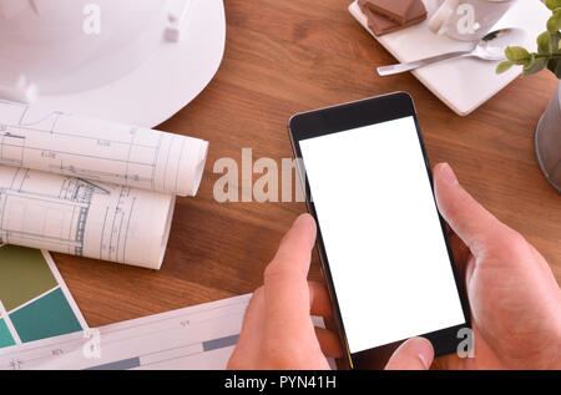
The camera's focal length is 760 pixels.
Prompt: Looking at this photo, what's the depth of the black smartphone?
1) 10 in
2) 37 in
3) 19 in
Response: 3

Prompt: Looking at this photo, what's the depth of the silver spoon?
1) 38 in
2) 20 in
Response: 2

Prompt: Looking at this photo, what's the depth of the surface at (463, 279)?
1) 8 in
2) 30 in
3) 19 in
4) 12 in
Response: 3

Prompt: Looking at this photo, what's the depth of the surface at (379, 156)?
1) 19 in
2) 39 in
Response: 1

